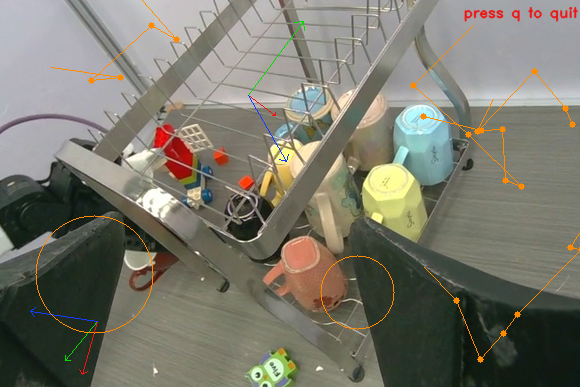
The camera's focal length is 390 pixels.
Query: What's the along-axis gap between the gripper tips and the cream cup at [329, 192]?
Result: 23.7 cm
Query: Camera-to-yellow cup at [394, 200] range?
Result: 48.5 cm
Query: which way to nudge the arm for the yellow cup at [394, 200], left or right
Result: Right
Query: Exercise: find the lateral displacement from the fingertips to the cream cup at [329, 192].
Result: 12.1 cm right
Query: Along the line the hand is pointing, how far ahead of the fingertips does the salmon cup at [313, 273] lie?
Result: 13.8 cm
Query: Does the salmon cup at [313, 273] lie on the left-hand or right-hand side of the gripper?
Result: Right
